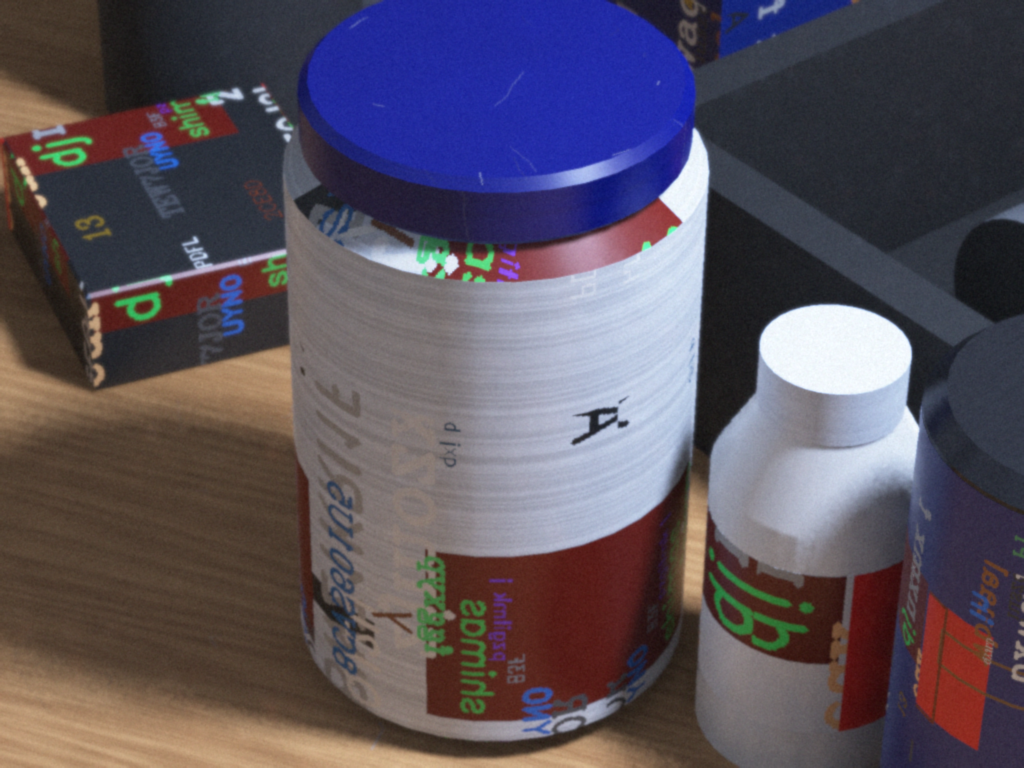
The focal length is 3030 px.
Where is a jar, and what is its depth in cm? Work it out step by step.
Pixel: (493, 358)
Edges: (291, 371), (696, 371)
Apparent span = 696 - 291 = 405 px
Actual span ≈ 8.3 cm
Depth = focal length · actual span / apparent span = 3030 · 8.3 / 405 = 62.1 cm
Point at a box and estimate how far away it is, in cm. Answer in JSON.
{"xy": [158, 231], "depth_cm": 75.6}
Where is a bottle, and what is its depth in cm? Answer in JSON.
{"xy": [808, 546], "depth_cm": 60.5}
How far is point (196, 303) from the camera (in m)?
0.748
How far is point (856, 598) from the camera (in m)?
0.613
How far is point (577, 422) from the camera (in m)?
0.598
